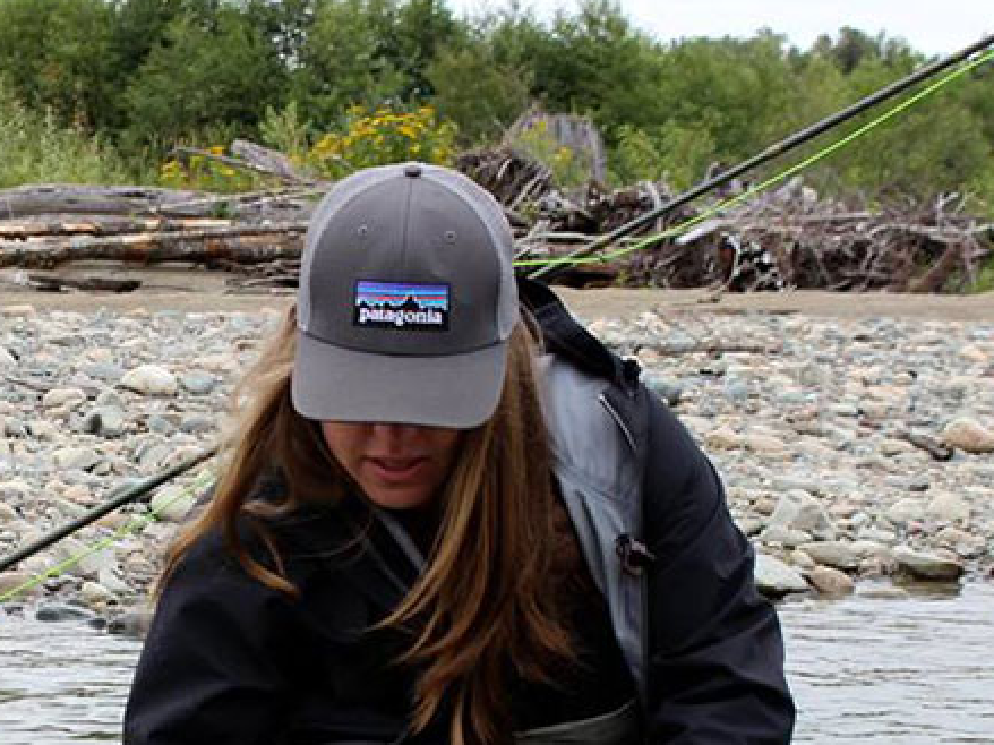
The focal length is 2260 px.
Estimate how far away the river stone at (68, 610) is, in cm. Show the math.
Edge pixels: (35, 612), (95, 612)
Actual size ~ 18.3 cm
Size in the image = 95 - 35 = 60 px
Depth = focal length * actual size / size in the image = 2260 * 18.3 / 60 = 689.3 cm
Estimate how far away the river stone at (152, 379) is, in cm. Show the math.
Edge pixels: (121, 376), (178, 389)
Actual size ~ 24.9 cm
Size in the image = sqrt((178 - 121)**2 + (389 - 376)**2) = 58 px
Depth = focal length * actual size / size in the image = 2260 * 24.9 / 58 = 970.2 cm
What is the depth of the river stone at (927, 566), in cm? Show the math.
Edge pixels: (888, 563), (965, 572)
Actual size ~ 25.6 cm
Size in the image = sqrt((965 - 888)**2 + (572 - 563)**2) = 78 px
Depth = focal length * actual size / size in the image = 2260 * 25.6 / 78 = 741.7 cm
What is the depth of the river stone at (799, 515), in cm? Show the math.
Edge pixels: (765, 526), (832, 526)
Actual size ~ 23.4 cm
Size in the image = 832 - 765 = 67 px
Depth = focal length * actual size / size in the image = 2260 * 23.4 / 67 = 789.3 cm
